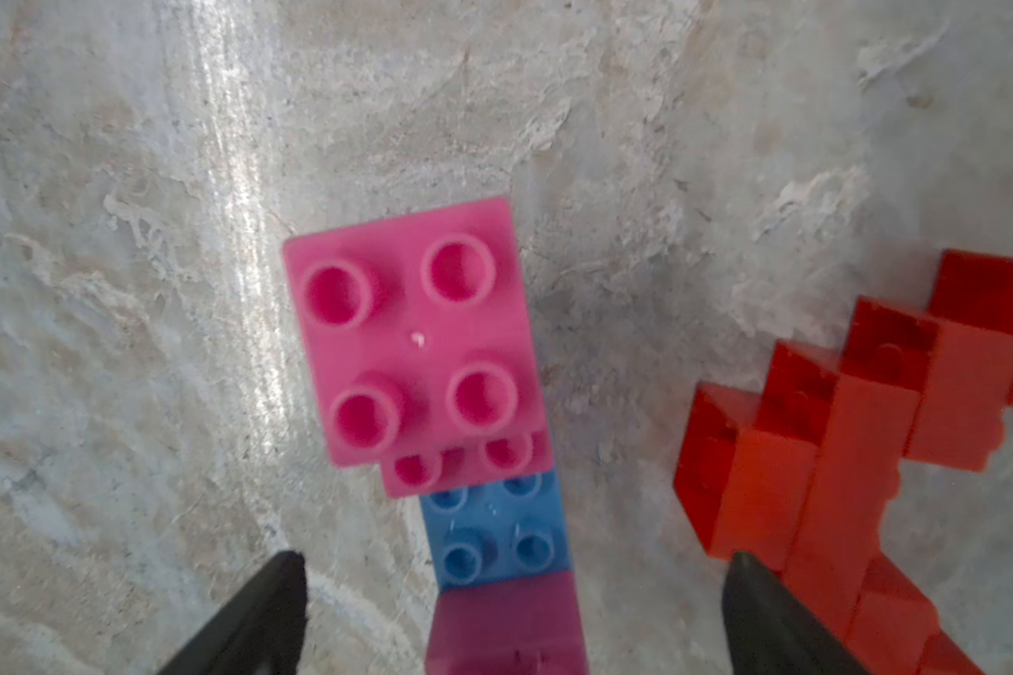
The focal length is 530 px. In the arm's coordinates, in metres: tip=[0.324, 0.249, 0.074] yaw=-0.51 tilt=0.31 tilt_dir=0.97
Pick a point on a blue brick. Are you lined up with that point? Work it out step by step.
Blue brick: at (495, 528)
Spot straight below the gripper: (526, 512)
Gap right in the image ≈ -0.006 m
Gap up in the image ≈ -0.005 m
Image right, in the arm's axes = (cos(yaw), sin(yaw)) = (cos(-0.51), sin(-0.51)) = (0.873, -0.488)
Image up, in the arm's axes = (-sin(yaw), cos(yaw)) = (0.488, 0.873)
Move = gap right × image right + gap up × image up = -0.006 × (0.873, -0.488) + (-0.005) × (0.488, 0.873) = (-0.008, -0.001) m
Target = tip + move = (0.324, 0.249) + (-0.008, -0.001) = (0.316, 0.248) m
Length of the move = √((-0.008)² + (-0.001)²) = 0.008 m
Lined up (within 0.02 m)? 0.008 < 0.02, so yes
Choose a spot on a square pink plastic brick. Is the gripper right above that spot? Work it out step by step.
Square pink plastic brick: at (407, 290)
Spot straight below the gripper: (526, 512)
Gap right in the image ≈ -0.018 m
Gap up in the image ≈ 0.052 m
Image right, in the arm's axes = (cos(yaw), sin(yaw)) = (cos(-0.51), sin(-0.51)) = (0.873, -0.488)
Image up, in the arm's axes = (-sin(yaw), cos(yaw)) = (0.488, 0.873)
Move = gap right × image right + gap up × image up = -0.018 × (0.873, -0.488) + 0.052 × (0.488, 0.873) = (0.010, 0.054) m
Target = tip + move = (0.324, 0.249) + (0.010, 0.054) = (0.334, 0.303) m
Length of the move = √(0.010² + 0.054²) = 0.055 m
Lined up (within 0.02 m)? 0.055 ≥ 0.02, so no
